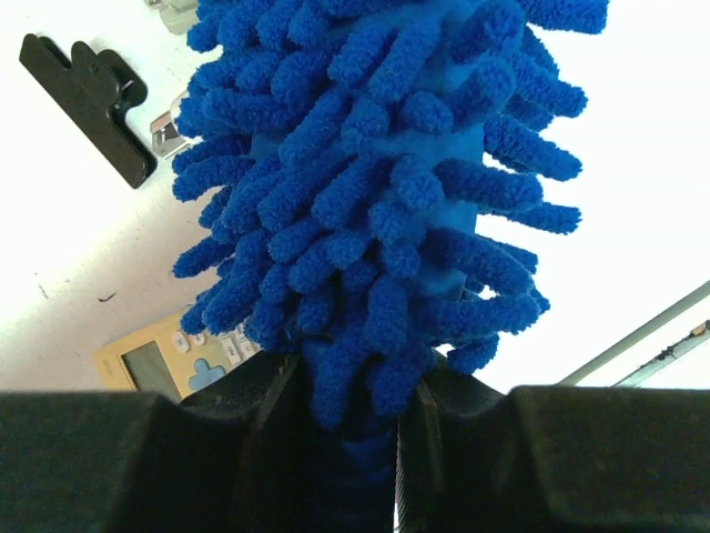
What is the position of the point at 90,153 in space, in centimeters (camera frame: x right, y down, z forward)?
(-15.1, -6.4, 24.6)

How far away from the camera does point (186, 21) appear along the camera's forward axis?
8.99 inches

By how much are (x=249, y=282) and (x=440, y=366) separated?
0.153 feet

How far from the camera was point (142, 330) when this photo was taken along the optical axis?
0.236 metres

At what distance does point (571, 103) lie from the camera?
88 mm

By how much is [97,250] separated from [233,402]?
8.71 inches

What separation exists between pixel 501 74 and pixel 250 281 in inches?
2.52

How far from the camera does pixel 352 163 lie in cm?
8.5

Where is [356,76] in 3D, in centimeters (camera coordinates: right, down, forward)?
(0.0, -3.5, 8.1)

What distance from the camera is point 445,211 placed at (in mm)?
88

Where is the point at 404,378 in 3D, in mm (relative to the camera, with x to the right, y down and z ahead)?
(10, 22, 87)

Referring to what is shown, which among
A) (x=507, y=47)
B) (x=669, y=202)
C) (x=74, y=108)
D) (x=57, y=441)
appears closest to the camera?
(x=57, y=441)

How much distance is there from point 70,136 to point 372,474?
25.5 cm

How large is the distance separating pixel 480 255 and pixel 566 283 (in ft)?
0.536

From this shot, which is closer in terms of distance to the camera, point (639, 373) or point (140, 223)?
point (639, 373)

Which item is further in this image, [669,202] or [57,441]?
[669,202]

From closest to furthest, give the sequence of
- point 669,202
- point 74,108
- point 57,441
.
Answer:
1. point 57,441
2. point 669,202
3. point 74,108

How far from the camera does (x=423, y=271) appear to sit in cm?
8.9

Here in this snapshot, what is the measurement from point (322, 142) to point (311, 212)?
0.046 feet

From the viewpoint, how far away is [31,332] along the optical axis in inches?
10.16

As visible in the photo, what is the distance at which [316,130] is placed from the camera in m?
0.085

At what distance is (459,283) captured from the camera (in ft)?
0.309

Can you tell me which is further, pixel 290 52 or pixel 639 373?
pixel 639 373
